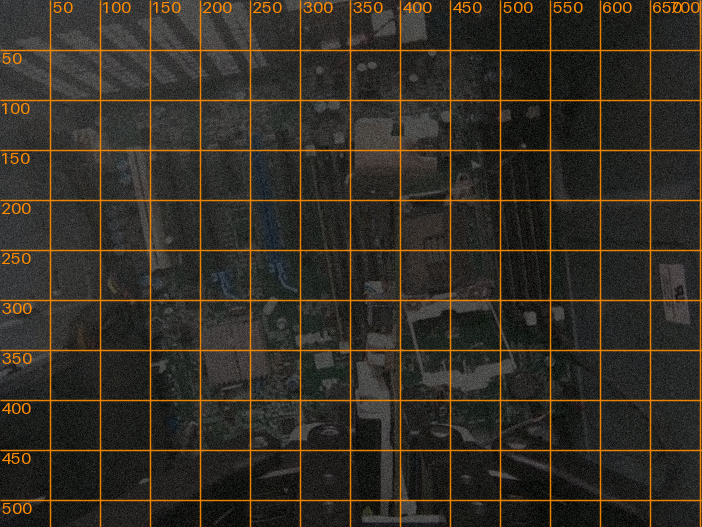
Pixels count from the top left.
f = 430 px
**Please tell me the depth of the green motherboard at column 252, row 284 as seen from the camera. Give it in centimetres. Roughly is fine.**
32

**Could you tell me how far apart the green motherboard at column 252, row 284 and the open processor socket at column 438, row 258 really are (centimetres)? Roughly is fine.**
14

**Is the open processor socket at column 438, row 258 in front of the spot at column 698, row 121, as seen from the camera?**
no

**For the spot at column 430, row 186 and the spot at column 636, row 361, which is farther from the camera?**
spot at column 430, row 186

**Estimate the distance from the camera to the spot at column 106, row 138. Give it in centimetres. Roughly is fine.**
30

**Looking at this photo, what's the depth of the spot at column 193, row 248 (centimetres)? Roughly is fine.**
31

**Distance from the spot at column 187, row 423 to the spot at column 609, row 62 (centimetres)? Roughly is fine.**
36

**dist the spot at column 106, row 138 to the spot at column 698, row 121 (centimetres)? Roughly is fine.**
35

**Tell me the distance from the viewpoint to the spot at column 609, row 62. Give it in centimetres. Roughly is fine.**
24

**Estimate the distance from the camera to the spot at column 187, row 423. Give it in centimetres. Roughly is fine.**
32

